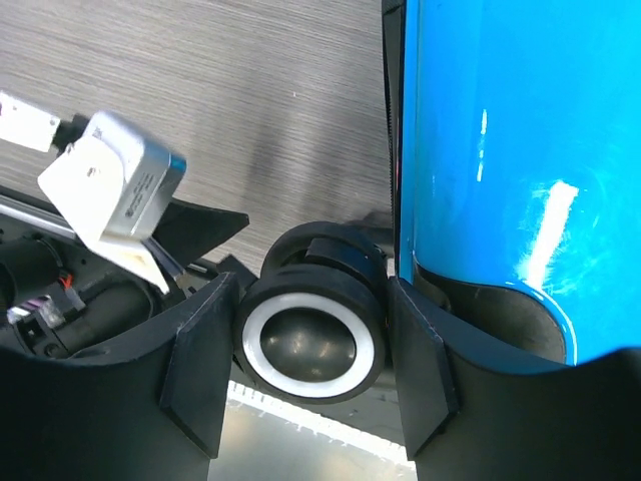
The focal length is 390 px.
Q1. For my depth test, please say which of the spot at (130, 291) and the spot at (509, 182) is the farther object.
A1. spot at (130, 291)

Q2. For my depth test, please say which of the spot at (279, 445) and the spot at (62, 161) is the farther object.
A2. spot at (279, 445)

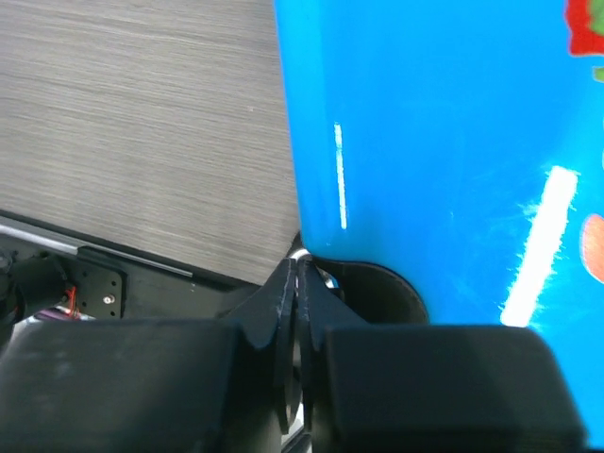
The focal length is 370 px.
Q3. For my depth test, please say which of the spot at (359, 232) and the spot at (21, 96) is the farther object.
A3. spot at (21, 96)

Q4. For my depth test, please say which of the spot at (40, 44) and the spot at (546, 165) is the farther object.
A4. spot at (40, 44)

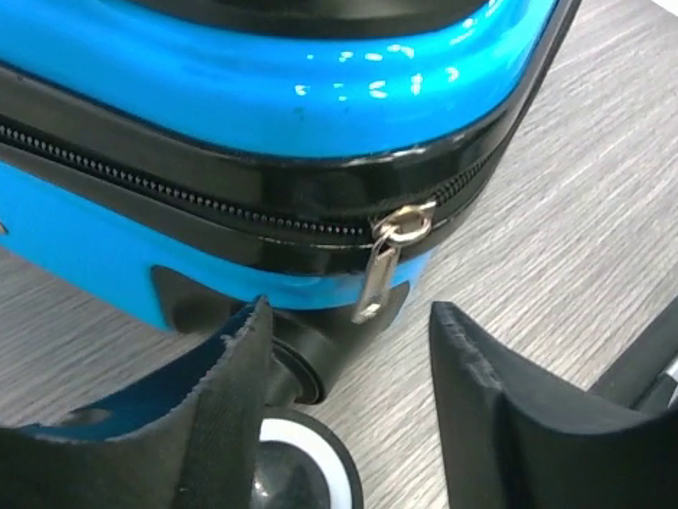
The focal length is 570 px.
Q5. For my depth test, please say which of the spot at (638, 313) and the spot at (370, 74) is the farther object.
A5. spot at (638, 313)

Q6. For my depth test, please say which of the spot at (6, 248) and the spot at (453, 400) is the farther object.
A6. spot at (6, 248)

